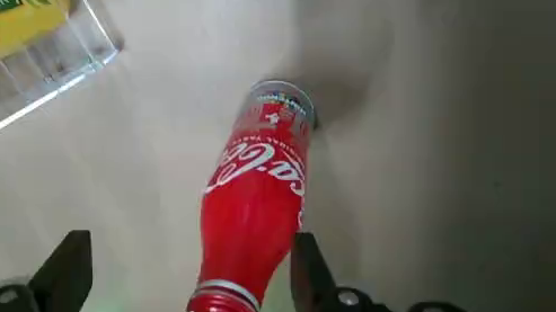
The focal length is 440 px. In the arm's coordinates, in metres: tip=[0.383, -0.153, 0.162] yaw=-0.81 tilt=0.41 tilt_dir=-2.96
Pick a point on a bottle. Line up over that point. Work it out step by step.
Bottle: pixel (254, 189)
Going straight down, the gripper lands at: (265, 70)
Gap right in the image ≈ 0.013 m (as if seen from straight overhead; perspective puts the point's pixel left of the landing spot)
Gap up in the image ≈ -0.014 m
Image right, in the arm's axes = (cos(yaw), sin(yaw)) = (cos(-0.81), sin(-0.81)) = (0.689, -0.724)
Image up, in the arm's axes = (-sin(yaw), cos(yaw)) = (0.724, 0.689)
Move = gap right · image right + gap up · image up = 0.013 · (0.689, -0.724) + (-0.014) · (0.724, 0.689) = (-0.001, -0.019) m
Goal = tip + move = (0.383, -0.153) + (-0.001, -0.019) = (0.382, -0.172) m
Distance to move = √((-0.001)² + (-0.019)²) = 0.019 m
Lined up before the move (within 0.02 m)? 0.019 < 0.02, so yes
